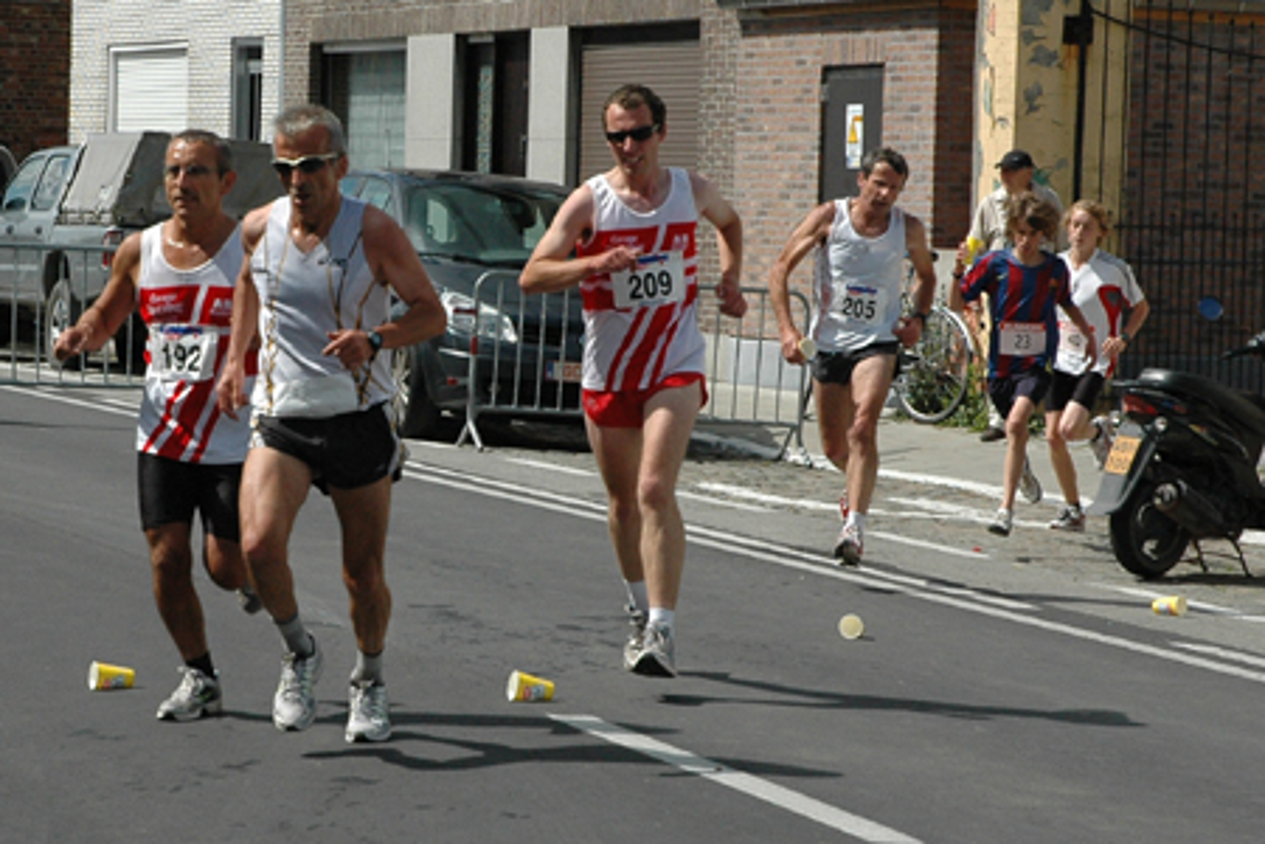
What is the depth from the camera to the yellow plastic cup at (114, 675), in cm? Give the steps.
Edges: (87, 674), (135, 681)
True span parallel to the image plane ≈ 15.5 cm
Span in pixels = √((135 − 87)² + (681 − 674)²) = 49 px
Focal length ≈ 3990 px
Distance = focal length × true span / span in pixels = 3990 × 15.5 / 49 = 1262.1 cm
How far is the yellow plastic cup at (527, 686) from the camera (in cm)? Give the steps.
Edges: (506, 686), (554, 686)
True span parallel to the image plane ≈ 15.6 cm
Span in pixels = 554 − 506 = 48 px
Distance = focal length × true span / span in pixels = 3990 × 15.6 / 48 = 1296.8 cm
